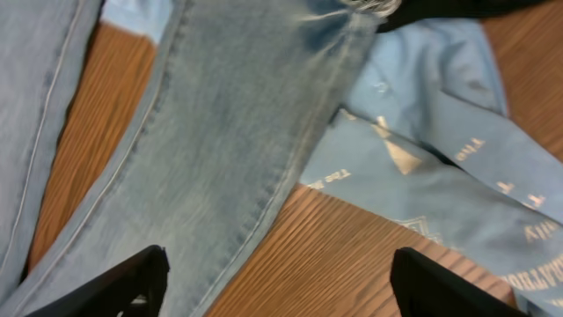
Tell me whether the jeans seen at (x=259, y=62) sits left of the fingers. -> Yes.
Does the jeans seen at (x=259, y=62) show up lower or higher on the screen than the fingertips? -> Higher.
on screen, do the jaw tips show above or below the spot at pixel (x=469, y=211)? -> Below.
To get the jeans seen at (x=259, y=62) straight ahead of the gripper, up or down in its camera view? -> Up.
